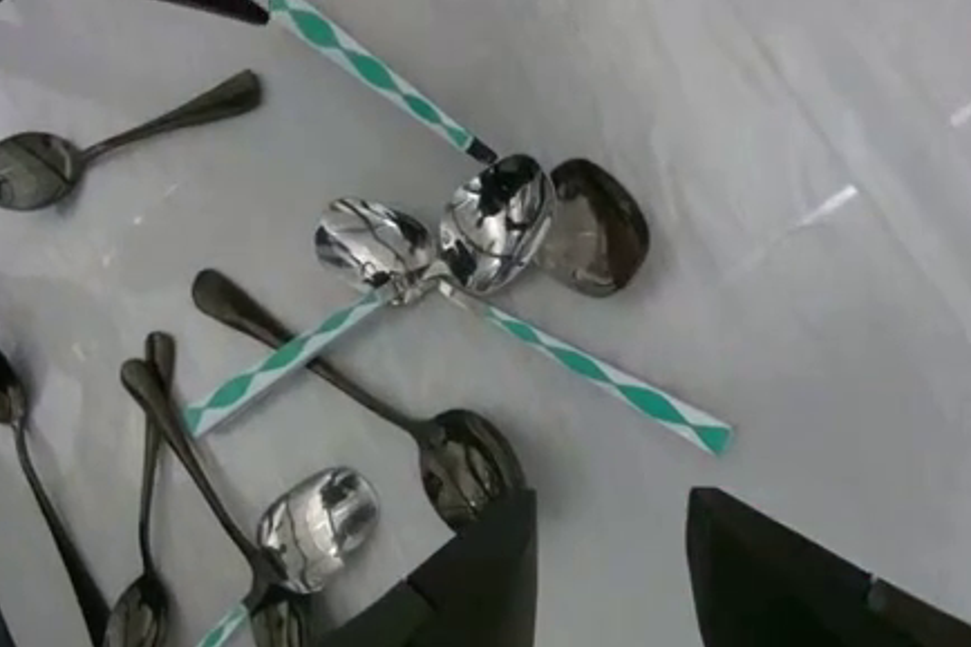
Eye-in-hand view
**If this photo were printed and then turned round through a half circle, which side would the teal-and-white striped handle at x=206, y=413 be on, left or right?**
Right

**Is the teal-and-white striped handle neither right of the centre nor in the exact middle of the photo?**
Yes

